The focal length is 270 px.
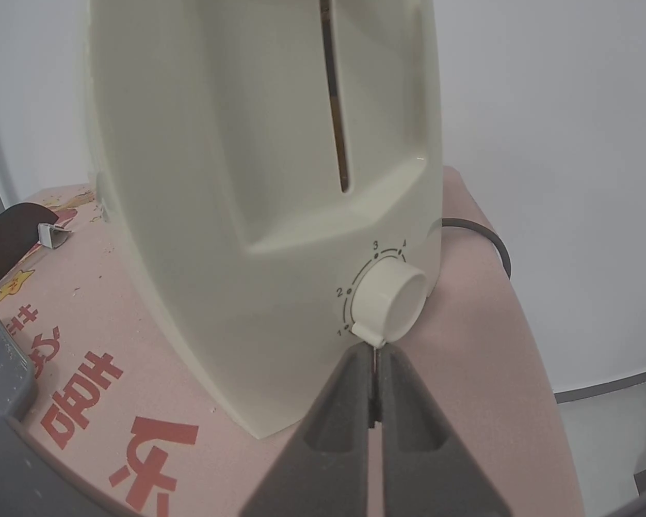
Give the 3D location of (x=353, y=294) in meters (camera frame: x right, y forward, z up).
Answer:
(0.010, 0.092, -0.012)

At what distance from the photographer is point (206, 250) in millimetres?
61

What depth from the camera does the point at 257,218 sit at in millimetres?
69

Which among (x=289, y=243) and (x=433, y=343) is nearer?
(x=289, y=243)

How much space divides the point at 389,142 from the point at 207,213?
74mm

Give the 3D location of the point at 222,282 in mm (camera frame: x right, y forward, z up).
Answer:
(-24, 66, -6)

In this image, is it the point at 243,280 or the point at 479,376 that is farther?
the point at 479,376

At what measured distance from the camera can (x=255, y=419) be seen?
89 millimetres

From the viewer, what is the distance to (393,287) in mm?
87

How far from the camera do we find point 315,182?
80 millimetres

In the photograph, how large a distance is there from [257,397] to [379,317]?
1.87 inches

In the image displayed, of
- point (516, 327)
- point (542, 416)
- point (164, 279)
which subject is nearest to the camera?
point (164, 279)

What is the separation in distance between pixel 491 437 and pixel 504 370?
34 millimetres

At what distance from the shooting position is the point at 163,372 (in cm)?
13.1

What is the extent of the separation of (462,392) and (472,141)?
1.042ft

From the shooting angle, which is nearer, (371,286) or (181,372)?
(371,286)

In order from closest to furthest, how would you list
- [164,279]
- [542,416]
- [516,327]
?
[164,279]
[542,416]
[516,327]

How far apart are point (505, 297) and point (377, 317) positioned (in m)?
0.100

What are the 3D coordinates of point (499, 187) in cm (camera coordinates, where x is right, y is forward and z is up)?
(24.6, 31.3, 9.4)

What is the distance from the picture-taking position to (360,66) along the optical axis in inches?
3.02

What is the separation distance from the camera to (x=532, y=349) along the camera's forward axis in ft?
0.352

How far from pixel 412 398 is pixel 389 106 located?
100mm

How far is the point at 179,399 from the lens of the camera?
11.6 cm
